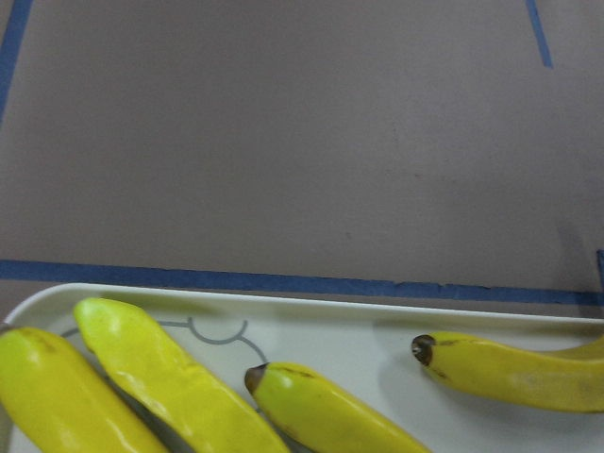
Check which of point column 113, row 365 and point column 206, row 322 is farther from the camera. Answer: point column 206, row 322
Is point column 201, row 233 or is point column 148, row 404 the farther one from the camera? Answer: point column 201, row 233
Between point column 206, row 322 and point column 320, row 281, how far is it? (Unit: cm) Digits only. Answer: 7.0
